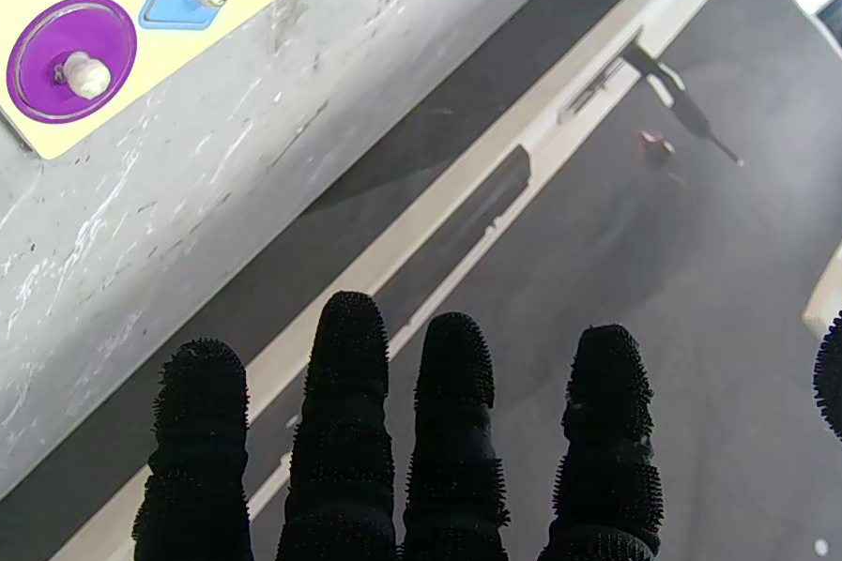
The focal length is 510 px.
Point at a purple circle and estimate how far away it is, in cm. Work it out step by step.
Pixel: (69, 62)
Endpoints: (20, 110), (122, 9)
Span in pixels = √((122 - 20)² + (110 - 9)²) = 144 px
True span ≈ 4.9 cm
Distance = focal length × true span / span in pixels = 510 × 4.9 / 144 = 17.4 cm
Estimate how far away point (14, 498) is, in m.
0.402
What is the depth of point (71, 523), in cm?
41.1
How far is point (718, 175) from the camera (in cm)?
77.0
